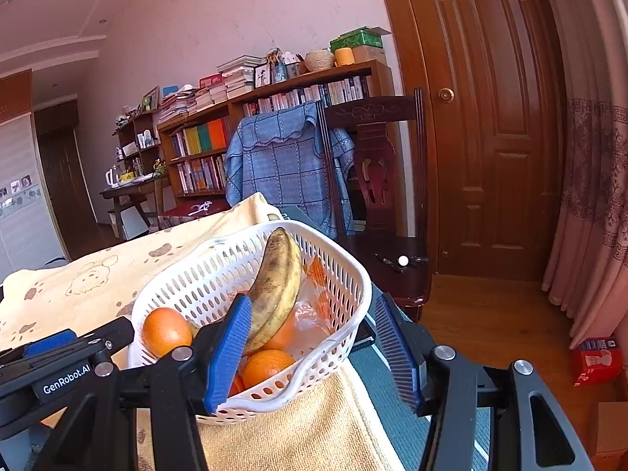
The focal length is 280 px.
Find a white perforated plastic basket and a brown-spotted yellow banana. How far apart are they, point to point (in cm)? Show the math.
White perforated plastic basket: pixel (204, 281), depth ≈ 25.1 cm
Brown-spotted yellow banana: pixel (272, 293), depth ≈ 17.4 cm
Difference in the image plane ≈ 7.8 cm
Depth difference = 25.1 - 17.4 = 7.7 cm
Total distance = sqrt(difference in the image plane^2 + depth difference^2) = sqrt(7.8^2 + 7.7^2) = 11.0 cm
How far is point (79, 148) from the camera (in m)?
3.842
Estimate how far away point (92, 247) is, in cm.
299.3
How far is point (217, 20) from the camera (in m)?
1.432
